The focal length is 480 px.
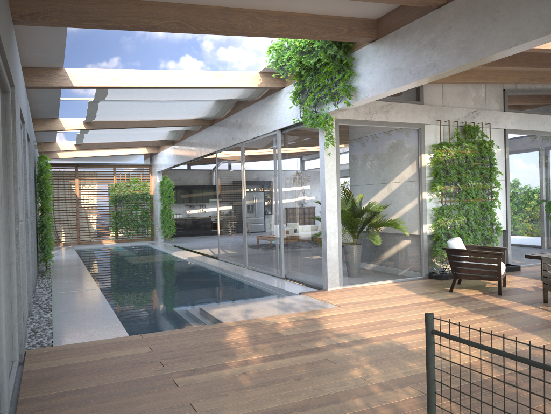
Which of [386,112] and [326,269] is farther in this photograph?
[386,112]

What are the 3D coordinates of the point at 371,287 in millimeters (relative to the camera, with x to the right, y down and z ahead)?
(1506, 1262, 7484)

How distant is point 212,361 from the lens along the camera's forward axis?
4137mm

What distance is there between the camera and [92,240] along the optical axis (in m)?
18.6

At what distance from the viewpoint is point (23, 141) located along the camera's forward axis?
6.13m

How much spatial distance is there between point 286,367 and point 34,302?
190 inches

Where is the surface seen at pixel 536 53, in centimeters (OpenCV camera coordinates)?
(402, -237, 735)

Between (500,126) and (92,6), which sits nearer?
(92,6)

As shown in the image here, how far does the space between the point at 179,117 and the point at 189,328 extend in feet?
22.9

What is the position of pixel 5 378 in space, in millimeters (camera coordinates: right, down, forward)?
(-1781, 1127, 3149)

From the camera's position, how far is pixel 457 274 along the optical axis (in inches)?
271

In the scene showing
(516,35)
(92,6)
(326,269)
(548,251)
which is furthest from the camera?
(548,251)

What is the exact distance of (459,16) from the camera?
4.86 m

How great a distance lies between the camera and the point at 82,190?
1884cm

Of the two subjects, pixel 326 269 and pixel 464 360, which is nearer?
pixel 464 360

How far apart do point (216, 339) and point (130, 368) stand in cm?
101

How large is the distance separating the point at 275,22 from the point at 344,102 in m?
1.56

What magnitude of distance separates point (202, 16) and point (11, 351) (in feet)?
12.2

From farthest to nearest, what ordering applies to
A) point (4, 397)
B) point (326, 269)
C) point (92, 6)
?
1. point (326, 269)
2. point (92, 6)
3. point (4, 397)

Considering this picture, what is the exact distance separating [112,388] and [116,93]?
19.3ft

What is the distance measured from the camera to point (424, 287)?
741 centimetres

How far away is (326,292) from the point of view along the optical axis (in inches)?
283

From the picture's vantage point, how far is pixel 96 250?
16.4 metres
